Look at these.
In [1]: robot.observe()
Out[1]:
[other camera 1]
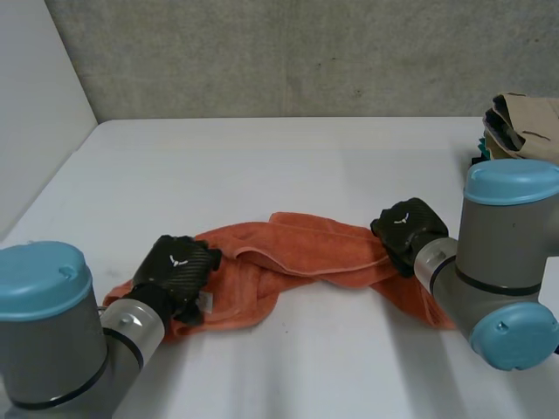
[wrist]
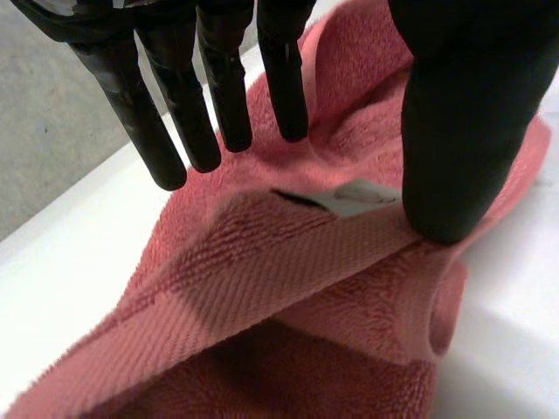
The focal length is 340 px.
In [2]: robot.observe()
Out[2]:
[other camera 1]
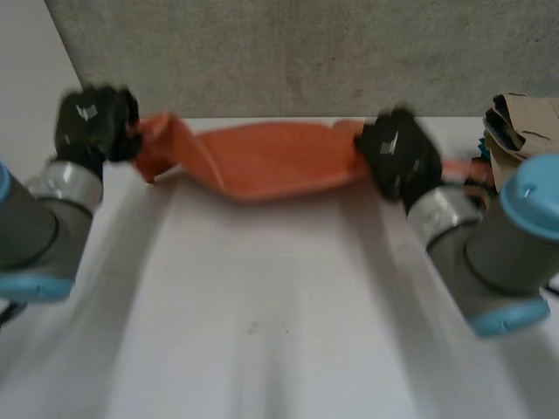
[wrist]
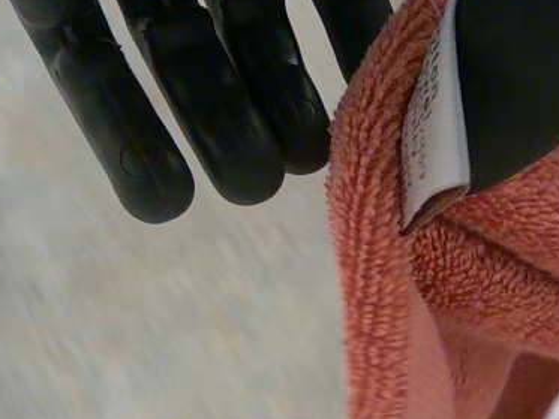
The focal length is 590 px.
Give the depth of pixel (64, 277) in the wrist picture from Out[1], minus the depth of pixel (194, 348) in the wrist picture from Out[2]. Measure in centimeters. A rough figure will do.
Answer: -22cm
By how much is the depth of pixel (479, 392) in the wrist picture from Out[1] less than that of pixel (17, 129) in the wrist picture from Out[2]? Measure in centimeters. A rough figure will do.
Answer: 44cm
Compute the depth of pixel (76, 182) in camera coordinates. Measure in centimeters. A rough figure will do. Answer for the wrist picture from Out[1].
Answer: ~65cm
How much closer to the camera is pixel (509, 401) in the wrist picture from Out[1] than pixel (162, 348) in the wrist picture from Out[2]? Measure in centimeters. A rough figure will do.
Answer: 43cm
